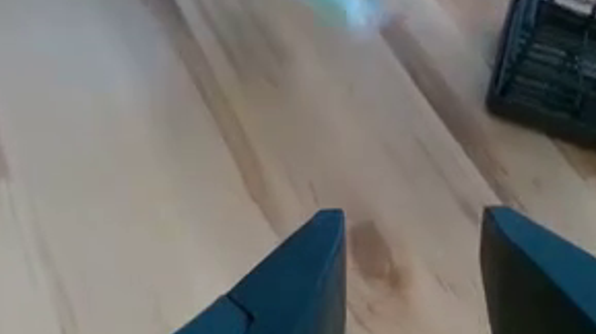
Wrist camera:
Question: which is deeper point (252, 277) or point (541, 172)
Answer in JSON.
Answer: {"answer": "point (541, 172)"}

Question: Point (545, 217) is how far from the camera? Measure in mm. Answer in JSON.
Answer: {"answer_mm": 284}

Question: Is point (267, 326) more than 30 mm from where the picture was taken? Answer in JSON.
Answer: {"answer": true}

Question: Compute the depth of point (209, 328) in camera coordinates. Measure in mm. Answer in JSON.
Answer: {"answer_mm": 68}

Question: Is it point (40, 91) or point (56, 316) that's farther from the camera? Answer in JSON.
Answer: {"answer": "point (40, 91)"}

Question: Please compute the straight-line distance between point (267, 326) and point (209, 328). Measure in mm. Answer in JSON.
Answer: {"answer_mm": 6}

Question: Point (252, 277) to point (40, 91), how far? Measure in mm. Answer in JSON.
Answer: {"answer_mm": 246}

